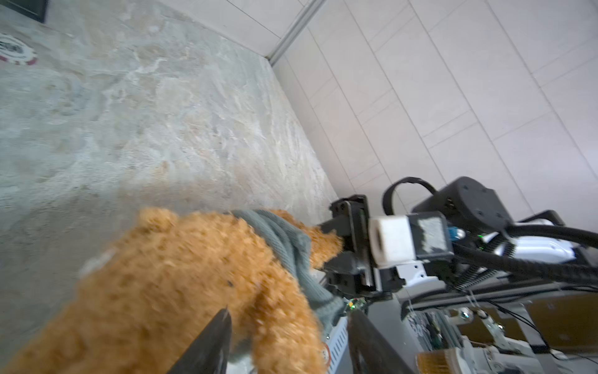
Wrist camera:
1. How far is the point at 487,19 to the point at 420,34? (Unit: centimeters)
The estimated distance from the point at 420,34 to the point at 487,19 is 14.5 centimetres.
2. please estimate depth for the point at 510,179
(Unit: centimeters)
The distance from the camera to the point at 510,179 is 56.8 centimetres.
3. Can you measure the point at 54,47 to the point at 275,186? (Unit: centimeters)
The 3D distance between the point at 54,47 and the point at 275,186 comes to 40.8 centimetres.
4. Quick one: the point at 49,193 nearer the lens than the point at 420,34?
yes
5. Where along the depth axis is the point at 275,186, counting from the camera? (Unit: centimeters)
The point at 275,186 sits 52.1 centimetres from the camera.
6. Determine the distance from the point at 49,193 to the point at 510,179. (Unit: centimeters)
The estimated distance from the point at 510,179 to the point at 49,193 is 93.1 centimetres.
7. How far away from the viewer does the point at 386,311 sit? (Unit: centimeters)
From where the picture was taken, the point at 386,311 is about 66.4 centimetres away.
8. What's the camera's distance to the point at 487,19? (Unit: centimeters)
The depth of the point at 487,19 is 52.9 centimetres.
